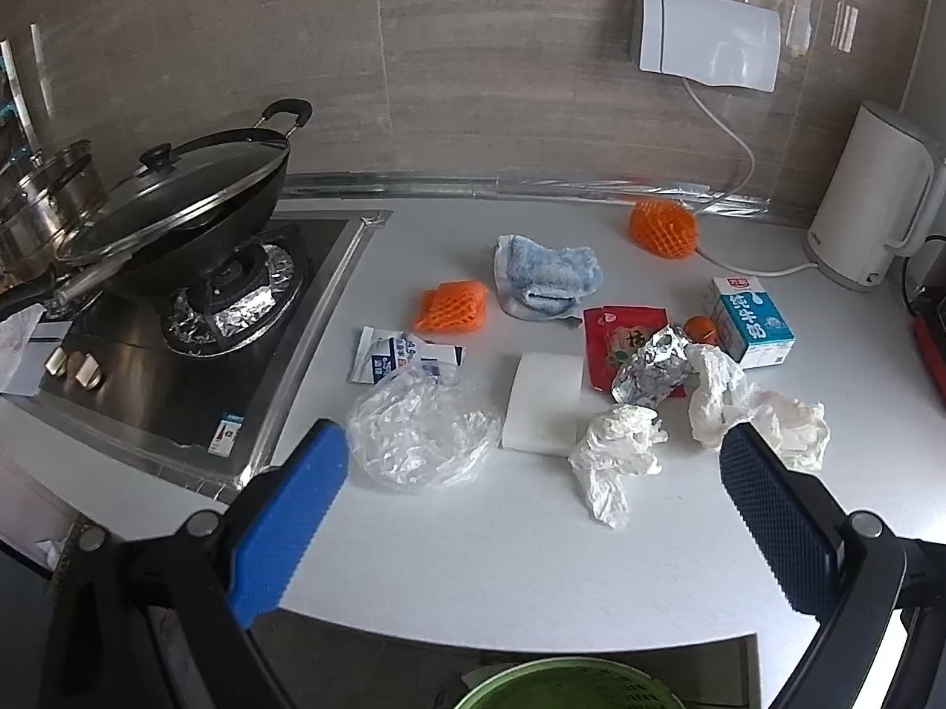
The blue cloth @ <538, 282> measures 79mm across.
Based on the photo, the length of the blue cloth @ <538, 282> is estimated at 116mm.
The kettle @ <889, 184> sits 445mm from the camera.
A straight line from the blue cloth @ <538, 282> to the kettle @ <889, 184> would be 477mm long.
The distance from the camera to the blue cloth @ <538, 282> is 503mm.
